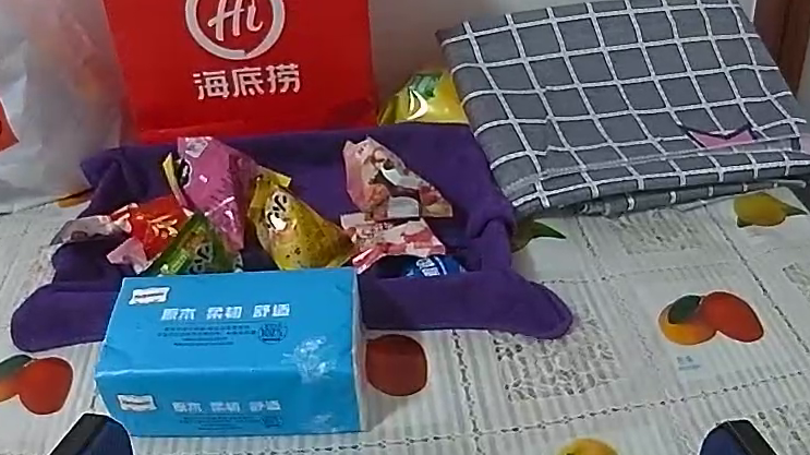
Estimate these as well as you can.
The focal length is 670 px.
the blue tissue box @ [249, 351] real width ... 0.098 m
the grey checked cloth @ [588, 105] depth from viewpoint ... 0.593 m
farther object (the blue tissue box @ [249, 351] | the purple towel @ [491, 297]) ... the purple towel
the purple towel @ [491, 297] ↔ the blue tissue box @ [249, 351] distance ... 0.161 m
